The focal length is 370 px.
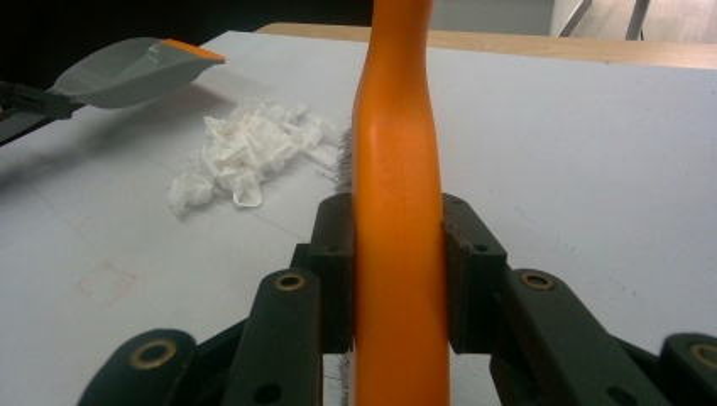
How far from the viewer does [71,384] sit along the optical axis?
205 millimetres

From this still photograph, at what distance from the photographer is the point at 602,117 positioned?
286mm

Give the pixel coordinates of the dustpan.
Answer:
(136, 76)

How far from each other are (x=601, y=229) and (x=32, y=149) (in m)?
0.595

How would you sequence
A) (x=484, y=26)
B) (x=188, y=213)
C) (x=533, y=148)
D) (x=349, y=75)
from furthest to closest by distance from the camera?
(x=484, y=26) → (x=349, y=75) → (x=188, y=213) → (x=533, y=148)

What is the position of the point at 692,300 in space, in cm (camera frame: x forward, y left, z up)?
(17.6, -16.1, -4.7)

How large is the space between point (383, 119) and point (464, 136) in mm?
224

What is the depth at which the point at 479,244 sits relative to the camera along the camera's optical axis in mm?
78

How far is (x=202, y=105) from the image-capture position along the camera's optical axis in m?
0.447

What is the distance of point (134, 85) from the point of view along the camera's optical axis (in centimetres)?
37.1

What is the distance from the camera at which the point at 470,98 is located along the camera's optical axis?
341 millimetres

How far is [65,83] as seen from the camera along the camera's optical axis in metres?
0.407

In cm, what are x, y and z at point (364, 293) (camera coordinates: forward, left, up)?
(8.4, -0.1, -2.1)

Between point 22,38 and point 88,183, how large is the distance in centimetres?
29.2

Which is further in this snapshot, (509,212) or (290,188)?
(290,188)

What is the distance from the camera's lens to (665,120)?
270 millimetres

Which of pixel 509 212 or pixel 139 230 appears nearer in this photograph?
pixel 509 212

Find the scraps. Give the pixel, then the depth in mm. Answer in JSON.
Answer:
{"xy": [251, 153], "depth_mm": 297}

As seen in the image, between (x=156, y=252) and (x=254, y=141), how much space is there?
11.3cm
